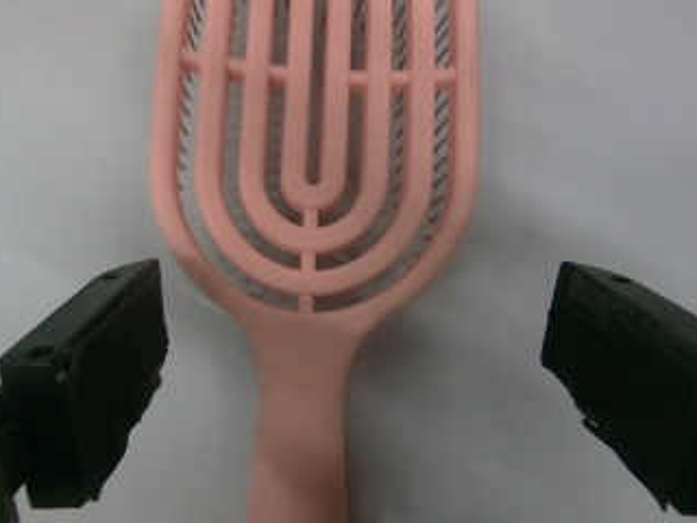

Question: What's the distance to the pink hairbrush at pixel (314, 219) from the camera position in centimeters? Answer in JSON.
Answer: {"estimate_cm": 10.8}

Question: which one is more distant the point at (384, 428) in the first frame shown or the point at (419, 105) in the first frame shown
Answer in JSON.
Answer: {"estimate": "point at (384, 428) in the first frame shown"}

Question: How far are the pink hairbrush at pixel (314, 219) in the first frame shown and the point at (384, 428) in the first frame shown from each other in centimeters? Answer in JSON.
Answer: {"estimate_cm": 6.4}

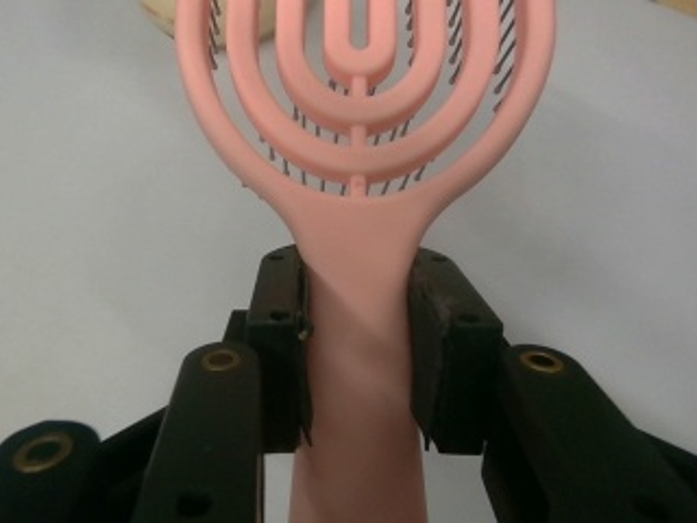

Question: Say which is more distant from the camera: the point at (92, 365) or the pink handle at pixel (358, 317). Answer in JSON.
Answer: {"estimate": "point at (92, 365)"}

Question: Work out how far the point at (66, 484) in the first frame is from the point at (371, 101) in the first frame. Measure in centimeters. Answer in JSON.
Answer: {"estimate_cm": 9.3}

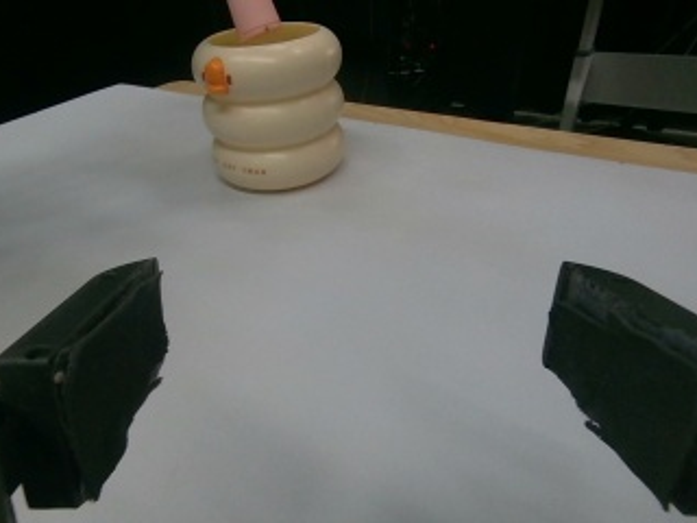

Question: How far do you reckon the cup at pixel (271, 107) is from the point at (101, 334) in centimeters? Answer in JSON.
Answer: {"estimate_cm": 25.9}

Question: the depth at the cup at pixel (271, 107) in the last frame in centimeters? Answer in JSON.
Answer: {"estimate_cm": 30.2}

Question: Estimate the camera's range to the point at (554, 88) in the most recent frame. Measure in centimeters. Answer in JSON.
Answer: {"estimate_cm": 185.6}

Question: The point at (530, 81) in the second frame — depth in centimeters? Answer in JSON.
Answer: {"estimate_cm": 7.9}

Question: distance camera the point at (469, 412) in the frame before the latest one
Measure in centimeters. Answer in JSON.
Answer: {"estimate_cm": 6.8}

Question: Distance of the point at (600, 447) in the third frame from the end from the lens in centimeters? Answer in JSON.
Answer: {"estimate_cm": 14.0}

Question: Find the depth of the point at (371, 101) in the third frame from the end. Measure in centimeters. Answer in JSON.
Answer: {"estimate_cm": 10.9}

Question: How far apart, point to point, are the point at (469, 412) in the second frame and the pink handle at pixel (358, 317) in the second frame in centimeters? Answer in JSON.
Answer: {"estimate_cm": 2.1}

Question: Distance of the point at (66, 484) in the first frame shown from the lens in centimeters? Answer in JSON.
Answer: {"estimate_cm": 6.3}

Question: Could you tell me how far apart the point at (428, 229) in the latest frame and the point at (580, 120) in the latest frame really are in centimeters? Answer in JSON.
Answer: {"estimate_cm": 179.2}

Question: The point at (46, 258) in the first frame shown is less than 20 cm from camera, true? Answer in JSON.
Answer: {"estimate": true}

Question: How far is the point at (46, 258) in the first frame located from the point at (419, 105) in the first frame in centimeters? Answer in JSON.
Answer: {"estimate_cm": 10.9}

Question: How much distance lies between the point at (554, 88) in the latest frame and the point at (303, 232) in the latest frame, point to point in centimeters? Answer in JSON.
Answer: {"estimate_cm": 186.5}

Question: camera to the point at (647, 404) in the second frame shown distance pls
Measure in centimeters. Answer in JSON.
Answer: {"estimate_cm": 18.4}

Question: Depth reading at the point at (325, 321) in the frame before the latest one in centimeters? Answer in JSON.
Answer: {"estimate_cm": 7.6}

